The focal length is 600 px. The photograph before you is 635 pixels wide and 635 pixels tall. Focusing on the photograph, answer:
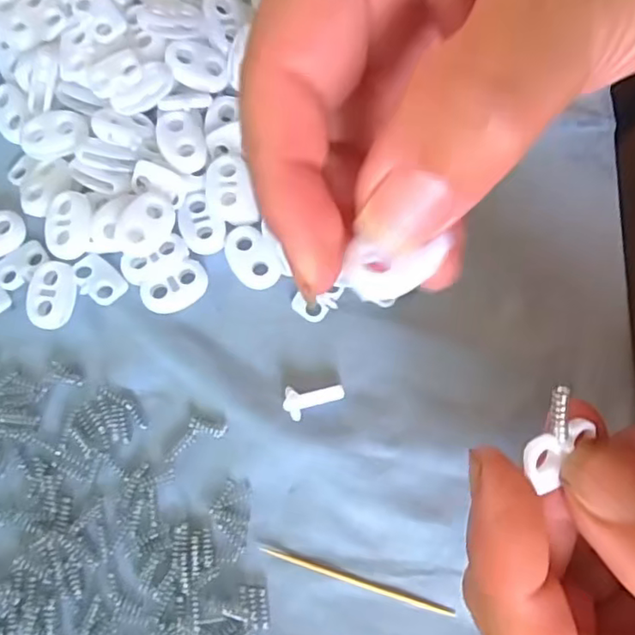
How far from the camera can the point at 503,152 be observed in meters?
0.100

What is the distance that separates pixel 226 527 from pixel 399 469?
5.7cm

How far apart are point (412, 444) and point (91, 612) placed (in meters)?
0.109

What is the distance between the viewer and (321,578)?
7.06 inches

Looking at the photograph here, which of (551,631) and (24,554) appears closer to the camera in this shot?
(551,631)

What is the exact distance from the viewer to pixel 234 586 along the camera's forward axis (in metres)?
0.178

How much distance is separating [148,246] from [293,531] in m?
0.102

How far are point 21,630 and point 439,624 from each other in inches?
4.87

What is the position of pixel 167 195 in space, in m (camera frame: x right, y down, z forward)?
(-0.050, -0.040, 0.201)

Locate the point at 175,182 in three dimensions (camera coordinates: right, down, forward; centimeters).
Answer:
(-4.7, -4.4, 20.0)

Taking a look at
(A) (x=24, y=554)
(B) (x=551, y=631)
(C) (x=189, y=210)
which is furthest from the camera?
(C) (x=189, y=210)

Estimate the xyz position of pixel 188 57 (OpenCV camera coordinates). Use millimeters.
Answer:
(-44, -87, 206)

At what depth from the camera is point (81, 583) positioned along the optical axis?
0.176 meters

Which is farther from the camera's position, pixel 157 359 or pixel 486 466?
pixel 157 359

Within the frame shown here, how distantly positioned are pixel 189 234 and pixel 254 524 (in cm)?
9.6

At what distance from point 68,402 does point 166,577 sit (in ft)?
0.207

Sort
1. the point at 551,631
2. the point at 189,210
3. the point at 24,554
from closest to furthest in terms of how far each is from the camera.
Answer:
1. the point at 551,631
2. the point at 24,554
3. the point at 189,210

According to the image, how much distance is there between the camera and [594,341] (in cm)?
19.9

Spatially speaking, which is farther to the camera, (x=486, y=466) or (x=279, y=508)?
(x=279, y=508)

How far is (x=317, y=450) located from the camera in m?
0.186

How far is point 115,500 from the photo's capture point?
0.602 feet

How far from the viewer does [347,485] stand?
0.606ft

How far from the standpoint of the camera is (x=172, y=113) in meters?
0.203
